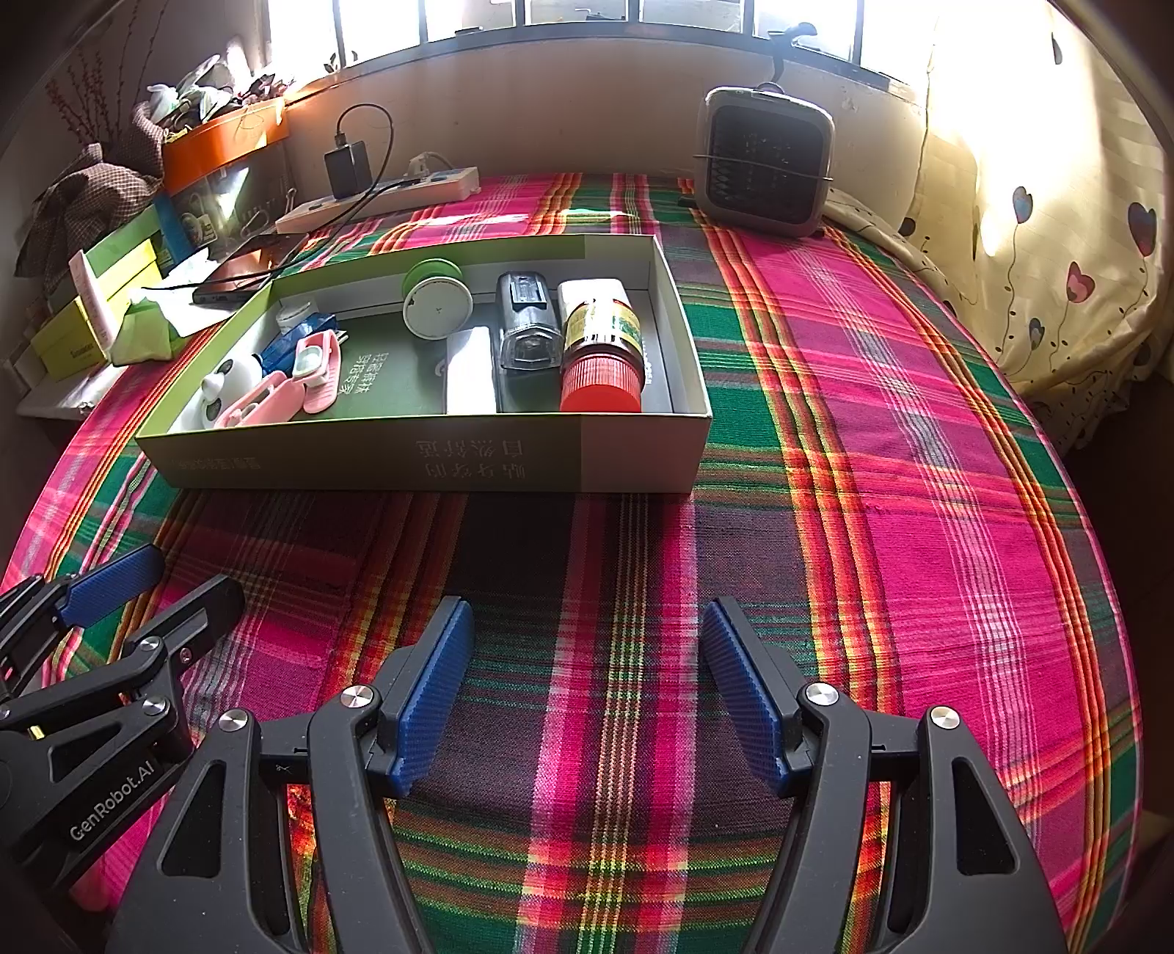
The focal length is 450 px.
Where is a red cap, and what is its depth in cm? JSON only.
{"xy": [602, 387], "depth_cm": 13.9}
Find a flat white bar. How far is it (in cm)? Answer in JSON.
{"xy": [469, 379], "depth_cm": 17.0}
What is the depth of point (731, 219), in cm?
32.4
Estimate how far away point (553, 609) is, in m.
0.126
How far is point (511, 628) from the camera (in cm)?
12.2
